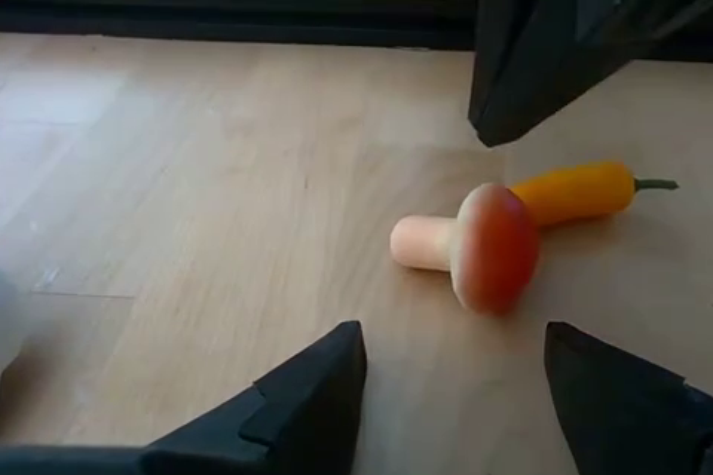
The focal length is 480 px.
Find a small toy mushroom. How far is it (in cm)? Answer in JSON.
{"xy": [480, 245], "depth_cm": 10.6}
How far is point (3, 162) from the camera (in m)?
0.151
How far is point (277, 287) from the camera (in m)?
0.120
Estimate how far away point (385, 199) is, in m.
0.139
